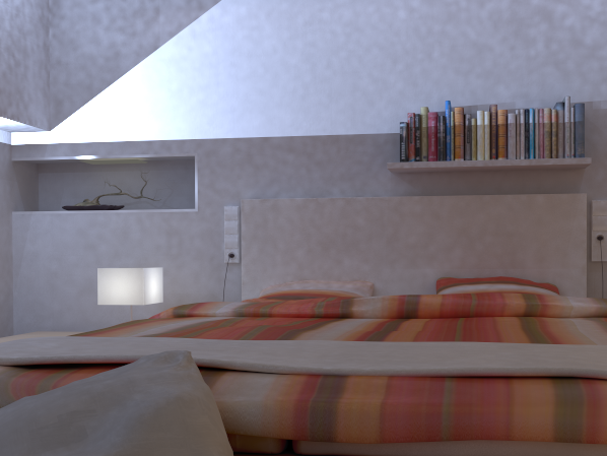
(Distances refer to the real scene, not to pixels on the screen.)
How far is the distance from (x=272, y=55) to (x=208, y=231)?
940mm

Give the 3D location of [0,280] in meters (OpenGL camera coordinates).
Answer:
(-1.57, -0.27, -4.66)

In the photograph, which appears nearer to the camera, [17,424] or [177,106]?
[17,424]

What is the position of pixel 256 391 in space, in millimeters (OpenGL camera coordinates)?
(-83, -287, -1568)

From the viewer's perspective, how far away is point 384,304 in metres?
3.30

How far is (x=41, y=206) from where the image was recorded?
510cm

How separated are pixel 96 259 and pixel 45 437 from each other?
3.44 metres

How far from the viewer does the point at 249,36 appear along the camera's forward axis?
4.59 meters

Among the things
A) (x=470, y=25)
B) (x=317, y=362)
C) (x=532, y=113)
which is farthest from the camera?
(x=470, y=25)

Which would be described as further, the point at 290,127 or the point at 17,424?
the point at 290,127

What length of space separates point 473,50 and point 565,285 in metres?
1.21

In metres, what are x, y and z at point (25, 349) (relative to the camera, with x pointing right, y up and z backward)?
(-0.58, -0.25, -1.86)

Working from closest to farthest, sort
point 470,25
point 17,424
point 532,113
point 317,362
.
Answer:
point 17,424, point 317,362, point 532,113, point 470,25

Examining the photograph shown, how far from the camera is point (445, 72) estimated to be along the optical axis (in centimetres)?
440

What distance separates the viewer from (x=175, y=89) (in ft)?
15.3

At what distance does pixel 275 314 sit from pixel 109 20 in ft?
7.06

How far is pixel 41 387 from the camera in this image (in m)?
1.63

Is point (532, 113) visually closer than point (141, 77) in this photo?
Yes

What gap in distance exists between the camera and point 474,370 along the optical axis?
5.19 feet

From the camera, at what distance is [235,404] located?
1.53 m

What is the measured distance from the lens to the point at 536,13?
433 cm

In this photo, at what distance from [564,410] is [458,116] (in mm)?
2871

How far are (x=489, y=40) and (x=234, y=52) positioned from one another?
1.26 metres
